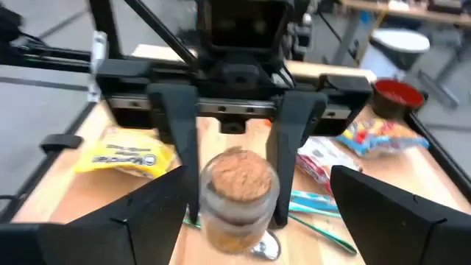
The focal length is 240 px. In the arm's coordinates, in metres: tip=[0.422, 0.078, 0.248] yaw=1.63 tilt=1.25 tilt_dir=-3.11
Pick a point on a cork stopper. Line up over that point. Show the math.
Cork stopper: at (241, 170)
Where the gripper would land: (257, 185)
Gap right in the image ≈ -0.008 m
Gap up in the image ≈ 0.008 m
Image right, in the arm's axes = (cos(yaw), sin(yaw)) = (cos(1.63), sin(1.63)) = (-0.059, 0.998)
Image up, in the arm's axes = (-sin(yaw), cos(yaw)) = (-0.998, -0.059)
Move = gap right · image right + gap up · image up = -0.008 · (-0.059, 0.998) + 0.008 · (-0.998, -0.059) = (-0.008, -0.008) m
Goal = tip + move = (0.422, 0.078) + (-0.008, -0.008) = (0.414, 0.070) m
Length of the move = √((-0.008)² + (-0.008)²) = 0.011 m
Already lined up (within 0.02 m)? 0.011 < 0.02, so yes
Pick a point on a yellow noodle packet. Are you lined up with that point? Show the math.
Yellow noodle packet: at (129, 152)
Where the gripper would land: (257, 185)
Gap right in the image ≈ -0.159 m
Gap up in the image ≈ 0.189 m
Image right, in the arm's axes = (cos(yaw), sin(yaw)) = (cos(1.63), sin(1.63)) = (-0.059, 0.998)
Image up, in the arm's axes = (-sin(yaw), cos(yaw)) = (-0.998, -0.059)
Move = gap right · image right + gap up · image up = -0.159 · (-0.059, 0.998) + 0.189 · (-0.998, -0.059) = (-0.179, -0.170) m
Goal = tip + move = (0.422, 0.078) + (-0.179, -0.170) = (0.243, -0.092) m
Length of the move = √((-0.179)² + (-0.170)²) = 0.247 m
Lined up (within 0.02 m)? 0.247 ≥ 0.02, so no
